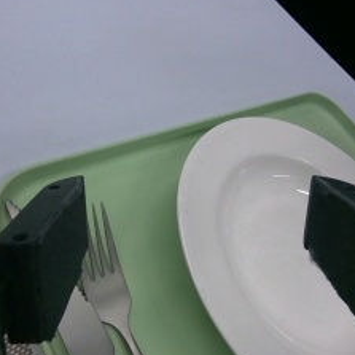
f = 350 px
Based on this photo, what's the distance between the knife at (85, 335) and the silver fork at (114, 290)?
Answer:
0.03 meters
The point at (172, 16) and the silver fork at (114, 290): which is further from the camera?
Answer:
The point at (172, 16)
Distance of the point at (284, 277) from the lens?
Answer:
0.24 meters
